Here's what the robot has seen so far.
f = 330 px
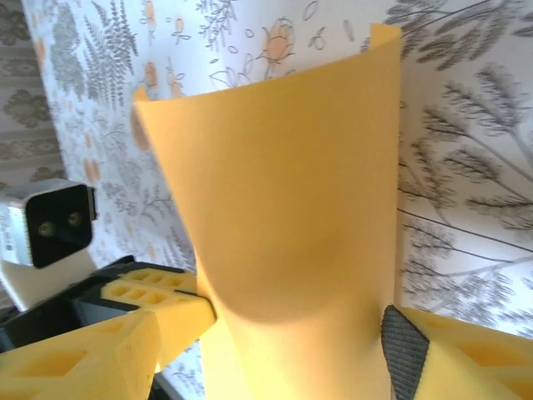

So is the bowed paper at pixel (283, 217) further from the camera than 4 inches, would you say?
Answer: No.
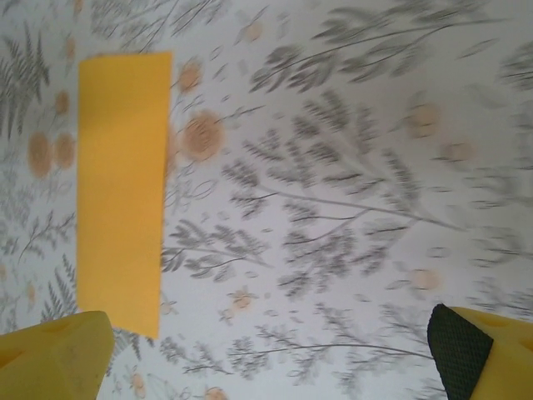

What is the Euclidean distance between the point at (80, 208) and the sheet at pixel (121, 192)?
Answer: 2.1 inches.
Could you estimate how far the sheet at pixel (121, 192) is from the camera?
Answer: 9.2 inches.
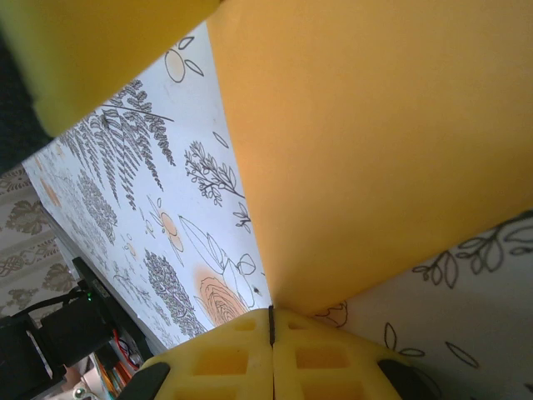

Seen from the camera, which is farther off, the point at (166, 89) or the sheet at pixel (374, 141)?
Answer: The point at (166, 89).
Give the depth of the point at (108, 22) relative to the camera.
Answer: 1.5 inches.
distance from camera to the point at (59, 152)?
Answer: 9.0 inches.
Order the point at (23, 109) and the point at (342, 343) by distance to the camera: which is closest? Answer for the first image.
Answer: The point at (342, 343).
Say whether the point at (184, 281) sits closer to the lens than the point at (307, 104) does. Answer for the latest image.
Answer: No.
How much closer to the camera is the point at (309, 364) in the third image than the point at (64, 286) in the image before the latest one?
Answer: 8.2 inches.
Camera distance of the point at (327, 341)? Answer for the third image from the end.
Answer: 4.0 inches.
